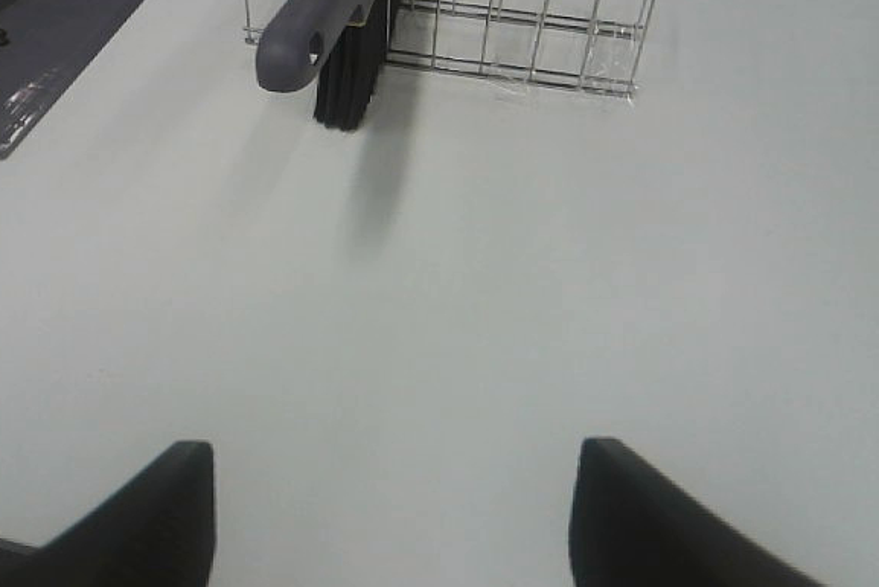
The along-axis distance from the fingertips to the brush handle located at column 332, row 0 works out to 32.7 centimeters.
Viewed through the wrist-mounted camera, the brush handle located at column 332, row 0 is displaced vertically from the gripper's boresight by 7.3 centimeters up.
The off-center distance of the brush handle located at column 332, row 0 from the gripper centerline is 2.4 centimeters to the left.
